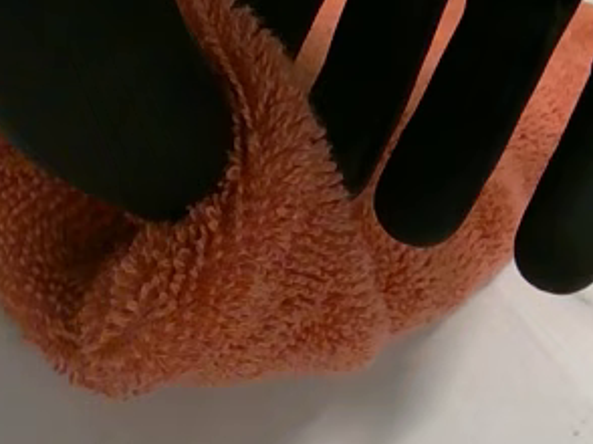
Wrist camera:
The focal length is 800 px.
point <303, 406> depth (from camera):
15.4 centimeters
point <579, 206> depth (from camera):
11.8 centimeters
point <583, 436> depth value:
19.3 centimeters
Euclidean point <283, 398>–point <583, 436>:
8.7 centimeters
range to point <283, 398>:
15.2 centimeters
